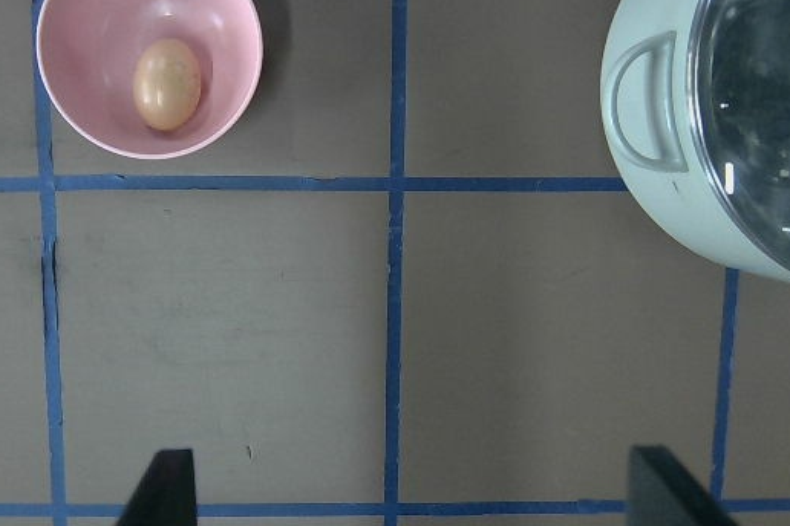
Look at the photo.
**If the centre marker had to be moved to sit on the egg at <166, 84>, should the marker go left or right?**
Left

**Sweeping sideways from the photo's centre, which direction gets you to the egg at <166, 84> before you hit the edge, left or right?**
Left

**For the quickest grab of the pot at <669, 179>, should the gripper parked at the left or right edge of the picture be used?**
Right

